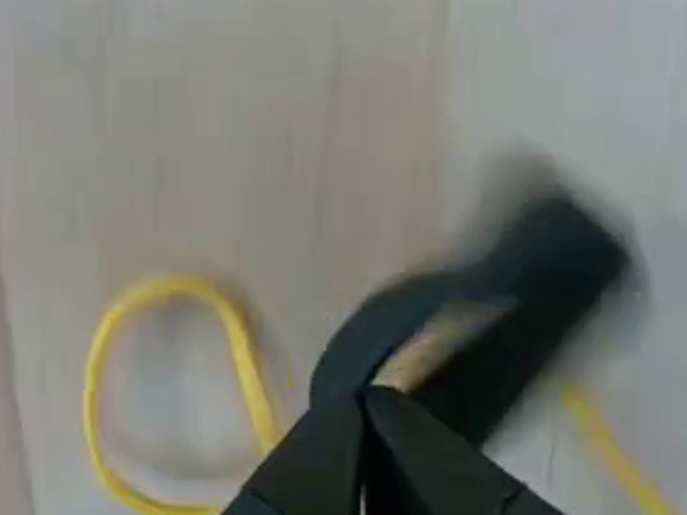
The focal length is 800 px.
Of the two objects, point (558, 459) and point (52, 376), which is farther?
point (558, 459)

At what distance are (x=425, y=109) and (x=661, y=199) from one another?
48 mm

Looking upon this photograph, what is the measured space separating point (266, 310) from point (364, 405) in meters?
0.046

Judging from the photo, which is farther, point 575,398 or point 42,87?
point 575,398

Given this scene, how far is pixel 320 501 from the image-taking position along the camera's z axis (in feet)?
0.231

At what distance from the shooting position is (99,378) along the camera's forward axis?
138 mm

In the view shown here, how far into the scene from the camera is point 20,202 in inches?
5.08

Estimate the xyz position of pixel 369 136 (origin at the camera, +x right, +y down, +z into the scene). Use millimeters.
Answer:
(4, -21, 137)

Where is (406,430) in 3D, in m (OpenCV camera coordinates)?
(0.007, 0.019, 0.089)

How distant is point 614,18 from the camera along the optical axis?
14.0 cm

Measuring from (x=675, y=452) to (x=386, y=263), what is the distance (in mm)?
73

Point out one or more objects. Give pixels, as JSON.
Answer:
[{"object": "yellow band", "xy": [165, 393]}, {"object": "black band", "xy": [487, 300]}]

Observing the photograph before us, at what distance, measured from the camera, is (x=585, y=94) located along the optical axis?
0.466ft

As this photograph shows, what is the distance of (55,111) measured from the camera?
0.127 meters

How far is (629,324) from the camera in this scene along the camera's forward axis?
15.4 centimetres

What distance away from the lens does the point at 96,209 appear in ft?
0.432

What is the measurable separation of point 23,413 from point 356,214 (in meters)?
0.069
